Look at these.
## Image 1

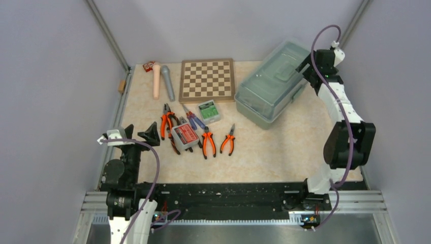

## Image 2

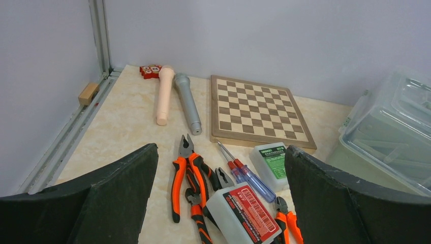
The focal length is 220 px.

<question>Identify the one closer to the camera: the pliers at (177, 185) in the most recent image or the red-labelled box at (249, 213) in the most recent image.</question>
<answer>The red-labelled box.</answer>
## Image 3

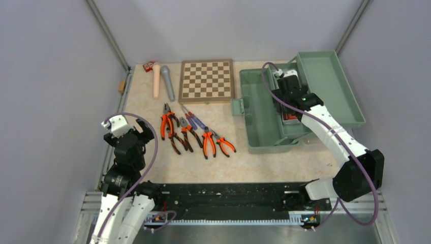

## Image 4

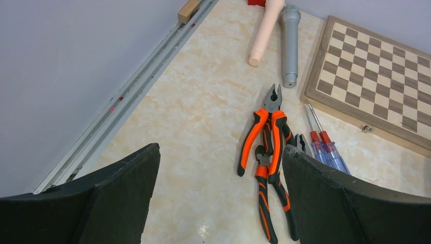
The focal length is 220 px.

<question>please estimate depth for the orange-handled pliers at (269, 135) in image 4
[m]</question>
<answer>0.391 m.</answer>
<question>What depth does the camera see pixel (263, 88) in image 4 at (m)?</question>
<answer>0.469 m.</answer>
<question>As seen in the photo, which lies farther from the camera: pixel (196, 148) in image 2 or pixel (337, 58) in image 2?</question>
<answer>Pixel (337, 58) in image 2.</answer>
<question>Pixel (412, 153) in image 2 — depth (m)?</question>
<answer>0.432 m.</answer>
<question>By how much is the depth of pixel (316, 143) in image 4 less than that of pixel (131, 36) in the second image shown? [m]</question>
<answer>0.254 m.</answer>
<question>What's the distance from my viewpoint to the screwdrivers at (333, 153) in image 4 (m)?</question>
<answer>0.402 m.</answer>
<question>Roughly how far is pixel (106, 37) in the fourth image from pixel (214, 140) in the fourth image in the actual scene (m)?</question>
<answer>0.262 m.</answer>
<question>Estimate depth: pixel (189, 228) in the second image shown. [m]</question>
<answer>0.389 m.</answer>
